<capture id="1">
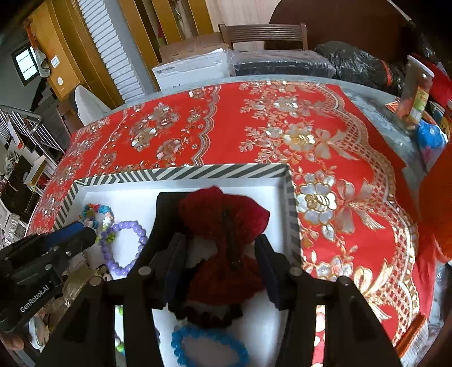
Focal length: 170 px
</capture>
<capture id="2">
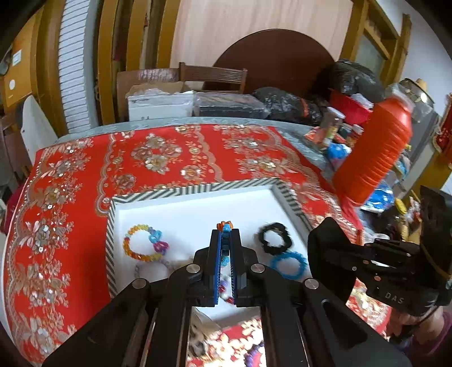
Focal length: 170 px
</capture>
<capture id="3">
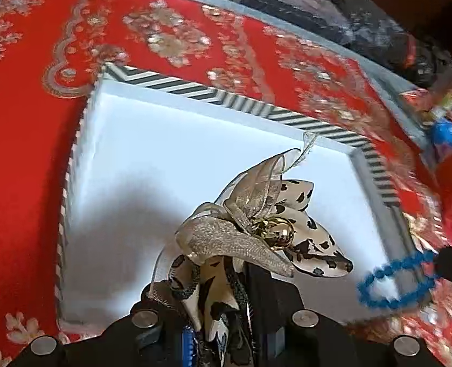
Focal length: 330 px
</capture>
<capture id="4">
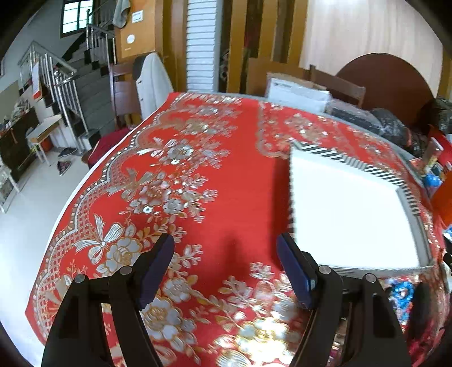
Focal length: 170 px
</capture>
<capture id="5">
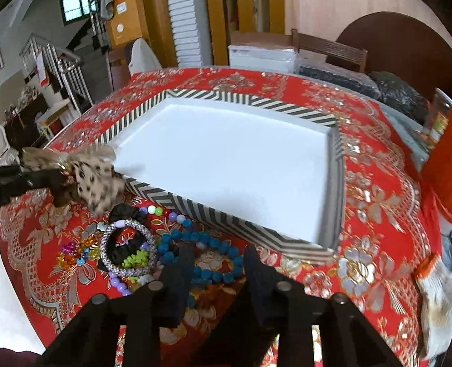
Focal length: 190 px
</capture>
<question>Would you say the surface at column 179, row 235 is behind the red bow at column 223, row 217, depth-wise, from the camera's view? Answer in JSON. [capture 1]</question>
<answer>{"value": false}</answer>
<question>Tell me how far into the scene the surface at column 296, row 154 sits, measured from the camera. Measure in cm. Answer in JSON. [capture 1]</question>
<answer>{"value_cm": 20.3}</answer>
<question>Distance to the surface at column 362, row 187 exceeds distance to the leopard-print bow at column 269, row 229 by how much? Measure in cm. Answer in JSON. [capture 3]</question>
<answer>{"value_cm": 25.0}</answer>
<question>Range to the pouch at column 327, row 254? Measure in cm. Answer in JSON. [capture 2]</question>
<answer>{"value_cm": 15.1}</answer>
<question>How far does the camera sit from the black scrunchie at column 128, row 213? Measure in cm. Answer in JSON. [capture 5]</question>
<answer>{"value_cm": 15.7}</answer>
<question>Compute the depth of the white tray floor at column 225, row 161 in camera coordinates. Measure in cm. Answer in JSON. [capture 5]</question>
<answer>{"value_cm": 23.7}</answer>
